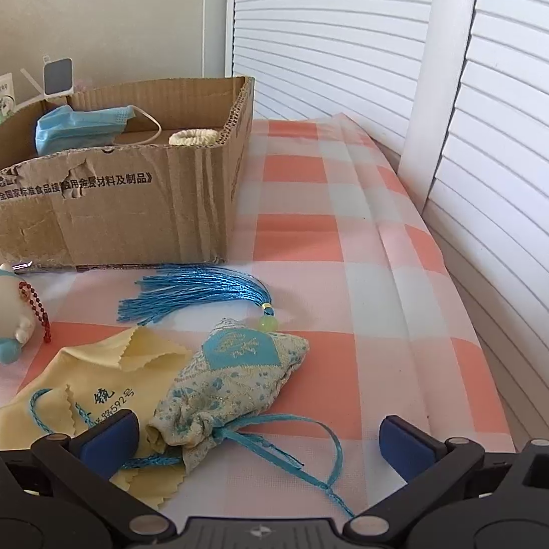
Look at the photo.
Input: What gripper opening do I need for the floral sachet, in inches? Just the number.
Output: 1.3
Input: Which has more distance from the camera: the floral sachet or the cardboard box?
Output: cardboard box
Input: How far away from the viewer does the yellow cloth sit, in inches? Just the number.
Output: 6.3
